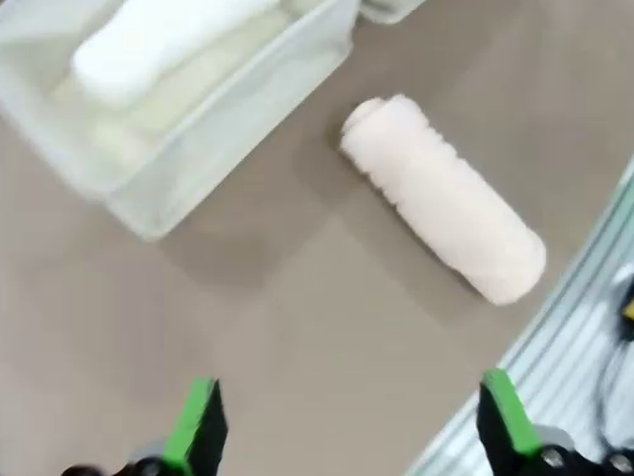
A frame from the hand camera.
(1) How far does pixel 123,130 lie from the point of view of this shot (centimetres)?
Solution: 40.0 centimetres
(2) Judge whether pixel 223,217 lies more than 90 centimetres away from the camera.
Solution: no
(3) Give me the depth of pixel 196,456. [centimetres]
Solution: 10.5 centimetres
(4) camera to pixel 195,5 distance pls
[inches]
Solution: 14.0 inches
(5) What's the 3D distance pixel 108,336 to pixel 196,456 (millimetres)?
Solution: 311 millimetres
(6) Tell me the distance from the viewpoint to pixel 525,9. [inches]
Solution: 18.8 inches
